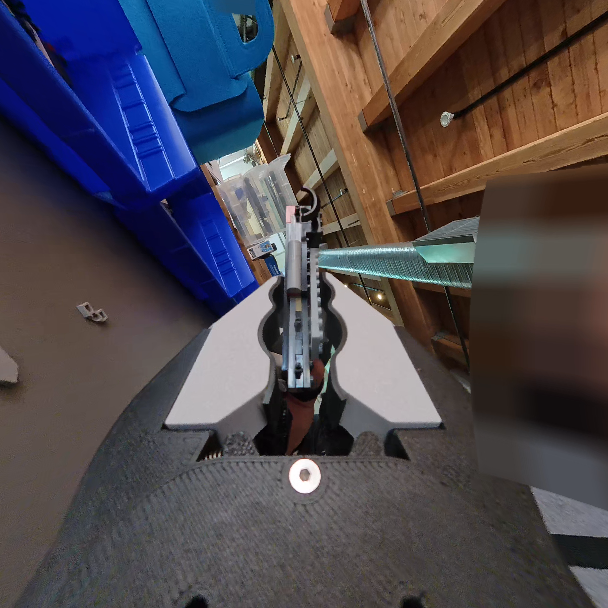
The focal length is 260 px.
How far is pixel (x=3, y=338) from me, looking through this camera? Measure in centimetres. roughly 11.0 centimetres
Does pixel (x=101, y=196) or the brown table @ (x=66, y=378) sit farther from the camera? pixel (x=101, y=196)
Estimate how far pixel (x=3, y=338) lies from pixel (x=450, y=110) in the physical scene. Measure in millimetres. roughly 3601 millimetres
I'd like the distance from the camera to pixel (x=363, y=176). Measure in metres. roughly 3.731 metres
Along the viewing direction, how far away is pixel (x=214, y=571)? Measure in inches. roughly 1.6 inches
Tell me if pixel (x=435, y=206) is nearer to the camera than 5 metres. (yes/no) yes
